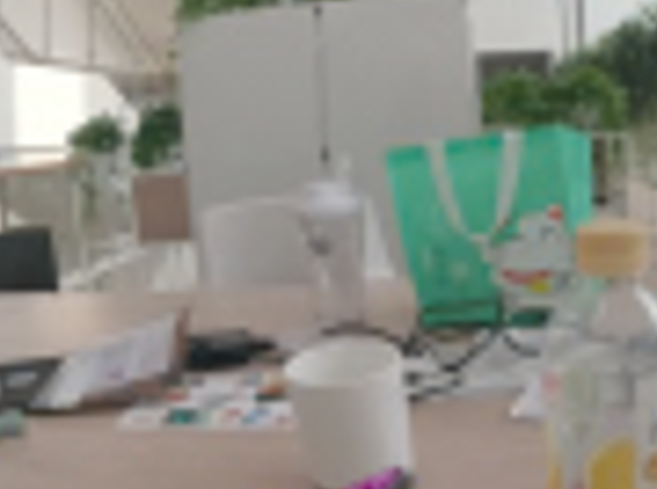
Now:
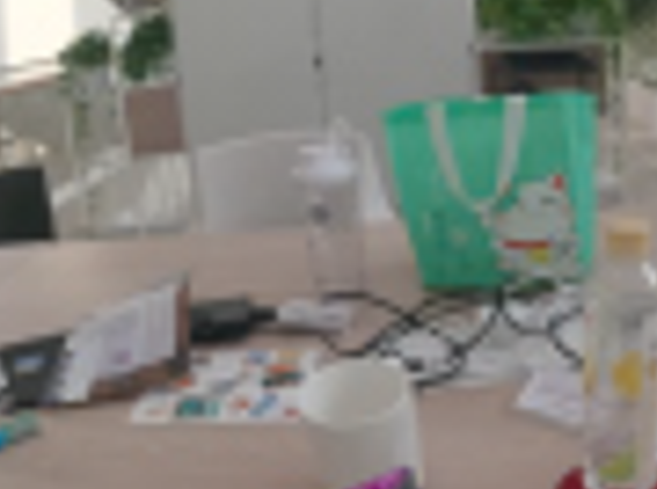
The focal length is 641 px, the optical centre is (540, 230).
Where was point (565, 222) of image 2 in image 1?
[564, 252]
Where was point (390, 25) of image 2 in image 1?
[395, 119]
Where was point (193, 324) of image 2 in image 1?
[190, 349]
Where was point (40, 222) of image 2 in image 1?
[45, 278]
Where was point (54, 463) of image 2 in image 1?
[35, 456]
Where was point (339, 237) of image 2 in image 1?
[339, 272]
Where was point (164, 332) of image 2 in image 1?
[159, 352]
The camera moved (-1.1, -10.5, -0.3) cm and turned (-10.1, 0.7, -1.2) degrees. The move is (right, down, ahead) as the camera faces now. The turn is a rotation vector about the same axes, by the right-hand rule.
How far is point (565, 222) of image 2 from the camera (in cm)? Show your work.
Match in image 1: (564, 252)
Lens distortion: small
Corrected for the turn = (564, 252) rotated by (10.1, -0.7, 1.2) degrees = (557, 139)
Parallax in y = 139 - 222 = -83 px
Pixels from centre = 139 - 230 = -91 px
Depth = (focal length * move down - pixels from centre * move ahead) / parallax = (641 * (-10.5) - (-91) * (-0.3)) / (-83) = (-6730.5 - 27.3) / (-83) = -6757.8 / (-83) = 81.4 cm
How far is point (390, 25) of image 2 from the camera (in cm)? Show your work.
Match in image 1: (395, 119)
Lens distortion: too large to triangulate
Estimated depth ~ 291.1 cm
